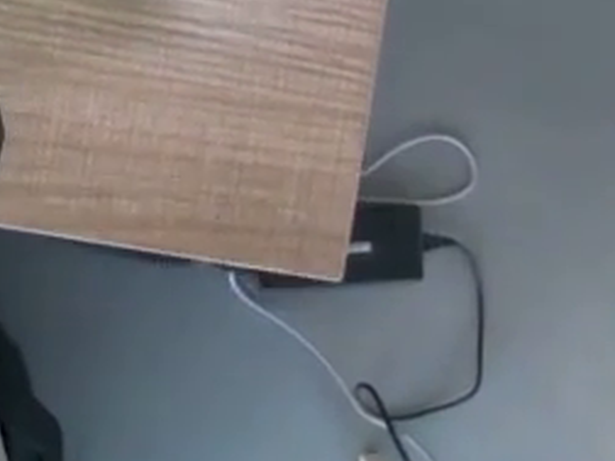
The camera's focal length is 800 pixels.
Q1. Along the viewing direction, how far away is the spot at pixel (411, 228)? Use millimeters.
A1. approx. 993mm

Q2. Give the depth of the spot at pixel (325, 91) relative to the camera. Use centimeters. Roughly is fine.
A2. approx. 27cm

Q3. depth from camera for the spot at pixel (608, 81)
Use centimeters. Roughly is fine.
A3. approx. 101cm

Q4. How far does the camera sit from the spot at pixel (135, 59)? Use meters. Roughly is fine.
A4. approx. 0.26m

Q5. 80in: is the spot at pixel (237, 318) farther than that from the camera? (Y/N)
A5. N

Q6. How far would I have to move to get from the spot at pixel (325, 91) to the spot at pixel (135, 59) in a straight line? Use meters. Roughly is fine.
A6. approx. 0.06m

